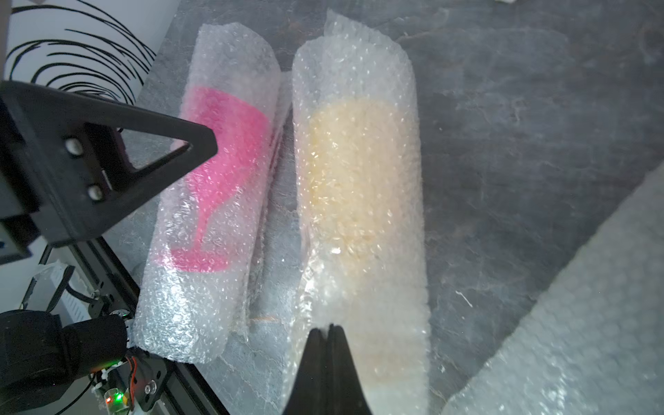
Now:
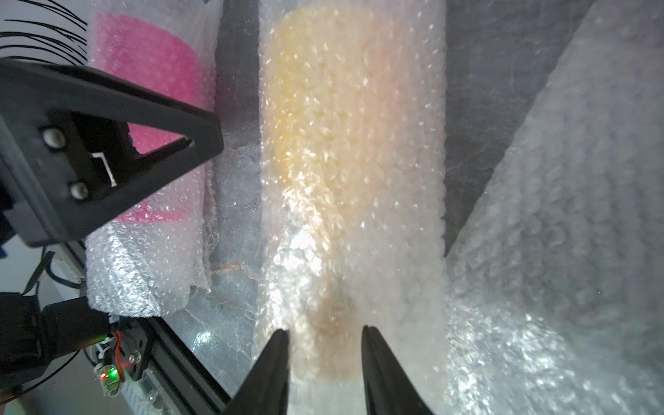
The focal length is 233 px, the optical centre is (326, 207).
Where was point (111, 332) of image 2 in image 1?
[125, 357]
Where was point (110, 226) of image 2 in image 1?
[174, 275]
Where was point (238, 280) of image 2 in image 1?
[276, 333]
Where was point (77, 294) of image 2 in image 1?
[86, 309]
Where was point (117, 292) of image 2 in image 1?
[168, 337]
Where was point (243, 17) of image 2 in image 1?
hidden
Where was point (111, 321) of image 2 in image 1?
[128, 345]
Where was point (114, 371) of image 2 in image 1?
[119, 396]
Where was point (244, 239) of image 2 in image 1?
[289, 296]
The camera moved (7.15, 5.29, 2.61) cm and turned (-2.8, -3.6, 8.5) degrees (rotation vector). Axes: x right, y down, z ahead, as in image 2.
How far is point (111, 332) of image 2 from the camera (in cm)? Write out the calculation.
Same point in image 1: (125, 357)
Lens distortion: small, but non-square pixels can throw off triangulation
Depth ≈ 32.1 cm
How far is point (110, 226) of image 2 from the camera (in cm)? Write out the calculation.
Same point in image 1: (174, 275)
Lens distortion: small
With the camera's turn undone = (174, 275) rotated by (2.8, 3.6, -8.5) degrees = (206, 280)
Parallax in x = 206 − 110 = 96 px
Pixels from centre = 206 − 326 = -120 px
Depth = (focal length × move right − pixels from centre × move ahead) ÷ parallax = (233 × 7.15 − (-120) × 2.61) ÷ 96 = (1665.95 − (-313.2)) ÷ 96 = 1979.15 ÷ 96 = 20.6 cm
